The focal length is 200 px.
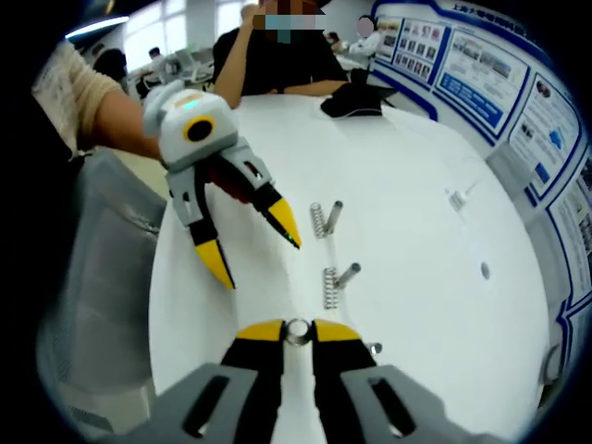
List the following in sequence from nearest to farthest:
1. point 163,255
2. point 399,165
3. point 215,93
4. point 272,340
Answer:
point 272,340 < point 163,255 < point 399,165 < point 215,93

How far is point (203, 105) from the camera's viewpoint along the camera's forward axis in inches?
4.61

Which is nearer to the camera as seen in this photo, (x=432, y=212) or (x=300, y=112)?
(x=432, y=212)

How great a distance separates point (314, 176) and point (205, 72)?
2.578 m

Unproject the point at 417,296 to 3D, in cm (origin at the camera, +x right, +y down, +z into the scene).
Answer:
(16.9, 9.7, 22.9)

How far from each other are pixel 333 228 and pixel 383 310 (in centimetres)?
13.1

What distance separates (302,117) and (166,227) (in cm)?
41.9

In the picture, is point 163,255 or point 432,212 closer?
point 163,255

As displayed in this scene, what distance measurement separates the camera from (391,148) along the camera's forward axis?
0.427 metres

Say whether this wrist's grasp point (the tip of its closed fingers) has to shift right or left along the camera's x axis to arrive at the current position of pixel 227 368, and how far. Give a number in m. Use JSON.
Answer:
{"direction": "left", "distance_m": 0.029}

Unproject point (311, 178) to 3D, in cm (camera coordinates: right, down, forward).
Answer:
(2.1, -8.6, 32.9)

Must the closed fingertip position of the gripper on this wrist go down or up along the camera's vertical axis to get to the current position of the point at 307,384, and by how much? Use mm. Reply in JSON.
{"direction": "down", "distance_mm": 110}

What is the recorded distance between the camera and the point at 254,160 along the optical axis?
0.184 meters

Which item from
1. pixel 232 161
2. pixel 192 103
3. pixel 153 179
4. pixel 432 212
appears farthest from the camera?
pixel 153 179

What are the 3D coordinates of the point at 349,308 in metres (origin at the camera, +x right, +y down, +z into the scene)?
(0.061, 0.097, 0.218)

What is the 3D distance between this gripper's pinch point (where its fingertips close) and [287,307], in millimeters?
94

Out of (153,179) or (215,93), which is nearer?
(215,93)

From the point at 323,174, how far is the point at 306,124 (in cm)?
19.4

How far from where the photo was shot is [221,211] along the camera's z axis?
10.83 inches

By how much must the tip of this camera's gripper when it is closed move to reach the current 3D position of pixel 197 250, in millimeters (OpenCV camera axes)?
(-92, -43, 27)

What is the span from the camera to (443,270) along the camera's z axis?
0.254 meters

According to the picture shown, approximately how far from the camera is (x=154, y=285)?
0.205 m

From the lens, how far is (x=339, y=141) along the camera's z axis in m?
0.410

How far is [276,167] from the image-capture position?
1.104 feet

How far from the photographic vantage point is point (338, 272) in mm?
242

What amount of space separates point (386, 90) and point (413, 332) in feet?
1.966

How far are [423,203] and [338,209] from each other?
0.225 meters
